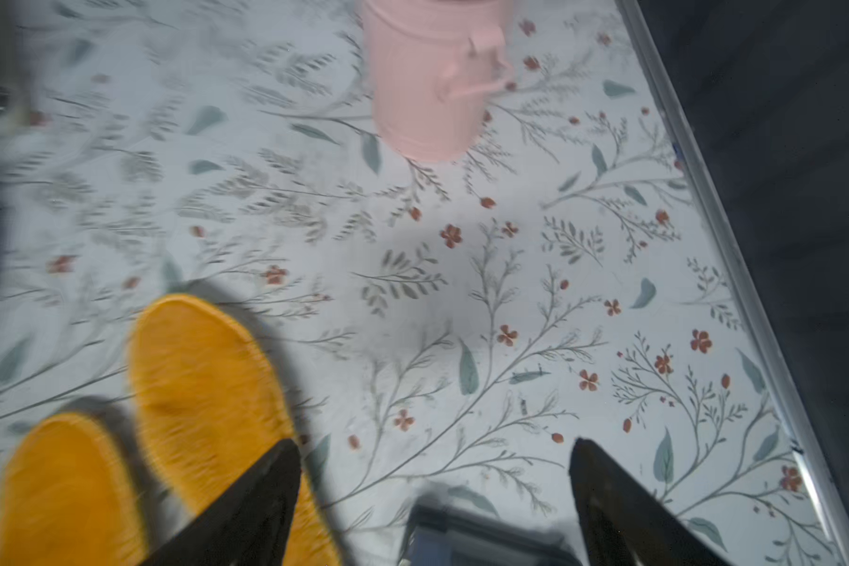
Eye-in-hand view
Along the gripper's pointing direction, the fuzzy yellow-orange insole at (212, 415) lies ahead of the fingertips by 7.3 cm.
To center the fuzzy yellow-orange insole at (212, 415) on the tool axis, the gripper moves 13.8 cm to the left and 6.8 cm down.
